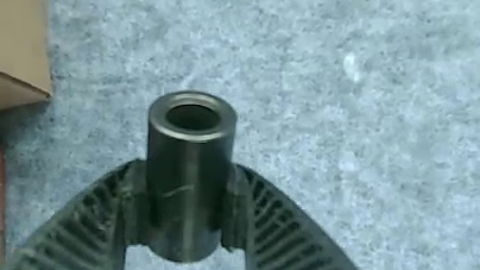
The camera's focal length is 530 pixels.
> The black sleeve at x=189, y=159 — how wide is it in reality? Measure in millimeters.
17 millimeters
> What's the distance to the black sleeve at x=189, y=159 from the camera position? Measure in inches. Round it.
4 inches
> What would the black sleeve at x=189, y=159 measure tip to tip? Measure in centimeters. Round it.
4 centimeters
